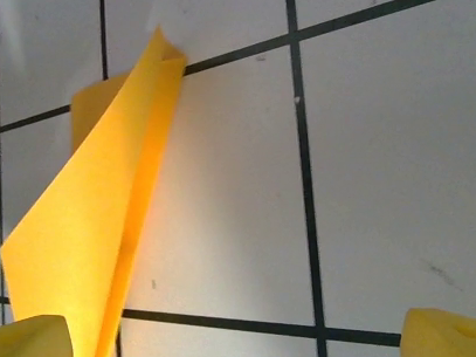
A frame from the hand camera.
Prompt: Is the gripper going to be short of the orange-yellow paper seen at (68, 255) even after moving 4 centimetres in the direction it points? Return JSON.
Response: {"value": true}

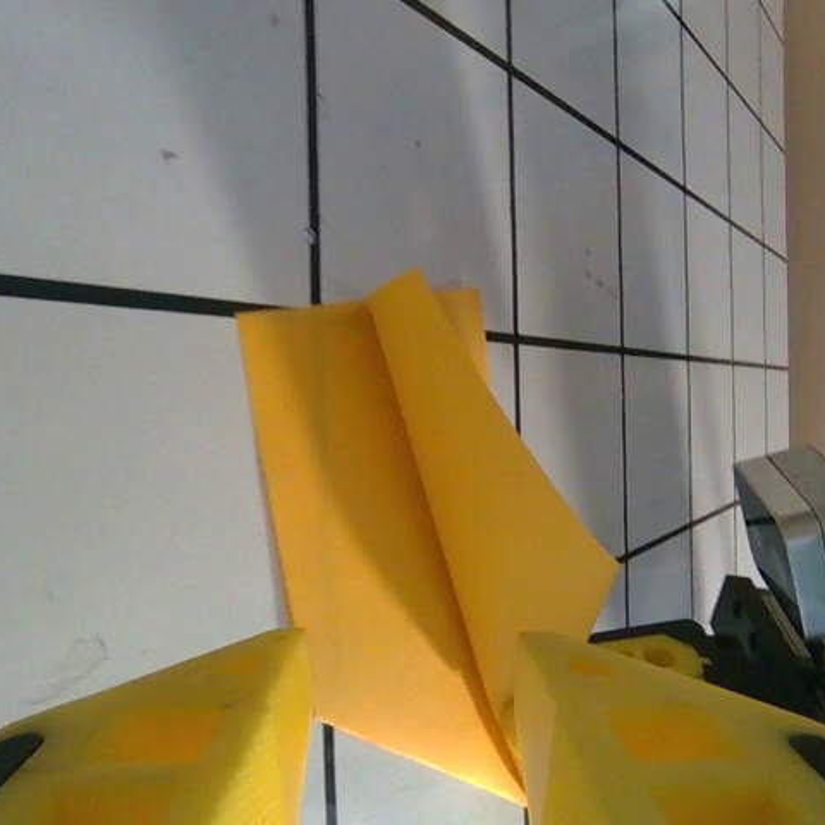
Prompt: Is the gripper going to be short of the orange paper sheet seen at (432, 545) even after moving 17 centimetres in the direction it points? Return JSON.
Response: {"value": false}

